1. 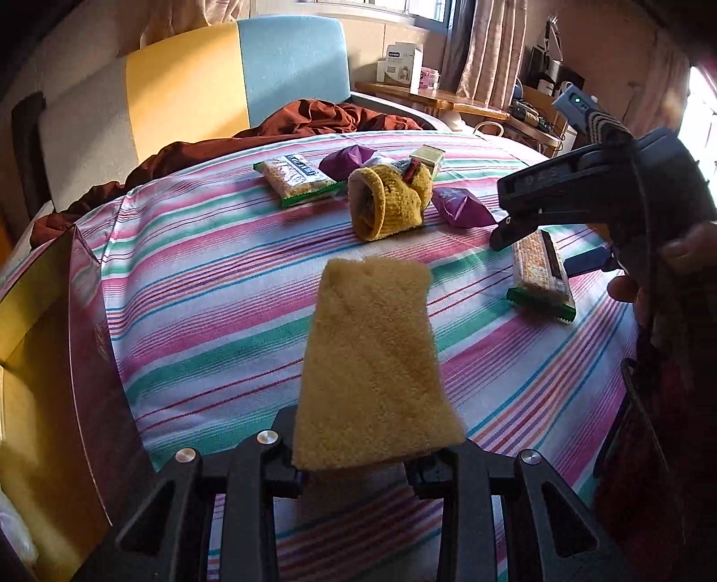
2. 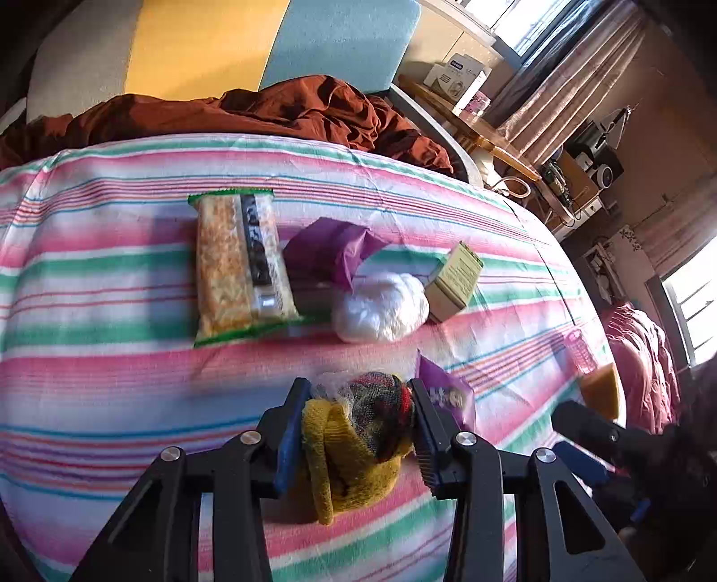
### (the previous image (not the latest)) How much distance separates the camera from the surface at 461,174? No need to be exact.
13 in.

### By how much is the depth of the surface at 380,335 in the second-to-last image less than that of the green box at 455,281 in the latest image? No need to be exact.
4 in.

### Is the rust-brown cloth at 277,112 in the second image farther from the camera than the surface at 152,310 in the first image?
Yep.

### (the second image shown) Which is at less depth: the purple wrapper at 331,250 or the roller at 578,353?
The purple wrapper.

